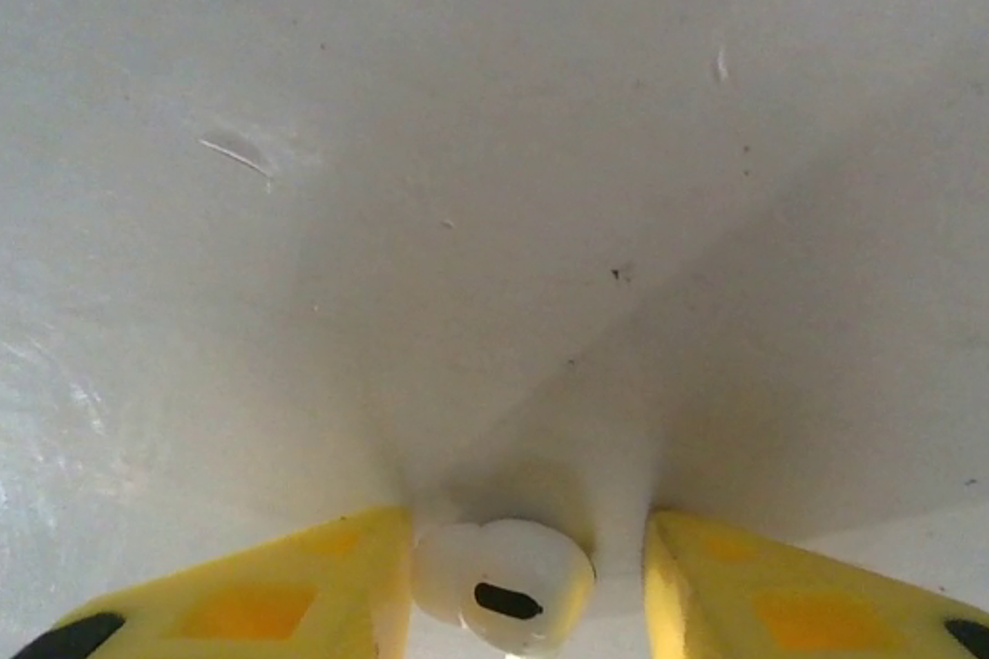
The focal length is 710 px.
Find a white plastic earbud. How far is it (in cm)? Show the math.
Position in the image: (513, 582)
Edges: (420, 539), (569, 629)
Size in pixels = √((569 - 420)² + (629 - 539)²) = 174 px
True size ≈ 2.2 cm
Distance from the camera = focal length · true size / size in pixels = 710 · 2.2 / 174 = 9.0 cm
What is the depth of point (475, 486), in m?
0.09
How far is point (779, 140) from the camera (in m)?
0.06
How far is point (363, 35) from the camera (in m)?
0.06
